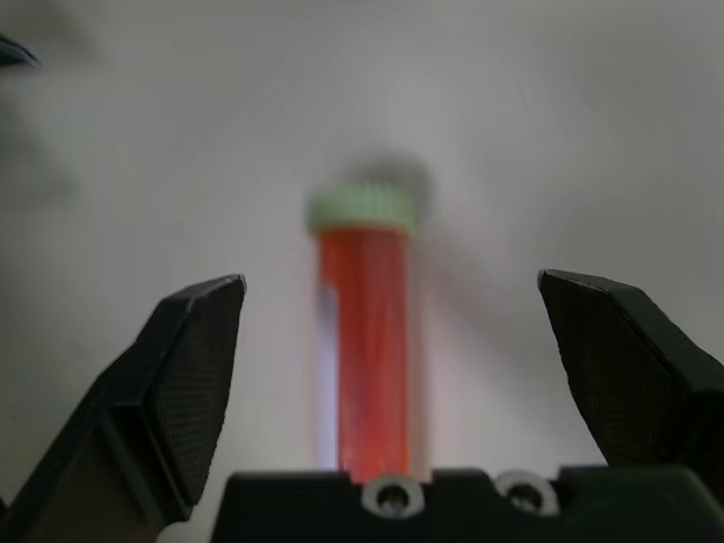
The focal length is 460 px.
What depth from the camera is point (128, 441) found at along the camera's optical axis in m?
0.060

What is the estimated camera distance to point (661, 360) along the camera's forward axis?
0.066 meters

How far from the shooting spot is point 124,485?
2.36 inches

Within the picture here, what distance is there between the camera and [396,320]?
0.138 m

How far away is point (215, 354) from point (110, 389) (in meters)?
0.024

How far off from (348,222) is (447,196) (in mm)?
37

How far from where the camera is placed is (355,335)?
134 millimetres

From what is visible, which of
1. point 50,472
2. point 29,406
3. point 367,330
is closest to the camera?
point 50,472

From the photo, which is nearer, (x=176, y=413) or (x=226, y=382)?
(x=176, y=413)

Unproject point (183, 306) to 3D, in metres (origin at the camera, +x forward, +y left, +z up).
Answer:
(0.075, 0.029, -0.006)

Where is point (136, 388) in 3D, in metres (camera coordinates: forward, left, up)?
(0.061, 0.030, -0.016)

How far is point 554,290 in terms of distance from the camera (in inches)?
3.80

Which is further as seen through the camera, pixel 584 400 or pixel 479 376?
pixel 479 376

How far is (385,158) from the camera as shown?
159 millimetres

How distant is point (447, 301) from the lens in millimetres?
148

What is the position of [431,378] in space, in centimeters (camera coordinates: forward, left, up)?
(14.6, -2.2, -3.4)

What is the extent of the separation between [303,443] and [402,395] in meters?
0.039

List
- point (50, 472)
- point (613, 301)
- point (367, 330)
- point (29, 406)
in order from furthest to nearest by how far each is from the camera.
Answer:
point (29, 406) → point (367, 330) → point (613, 301) → point (50, 472)

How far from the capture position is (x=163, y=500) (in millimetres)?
67

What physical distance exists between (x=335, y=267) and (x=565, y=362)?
7.0 centimetres

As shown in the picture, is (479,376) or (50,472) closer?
(50,472)

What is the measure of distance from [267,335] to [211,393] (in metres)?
0.075

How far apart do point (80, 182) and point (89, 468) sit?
16.2cm
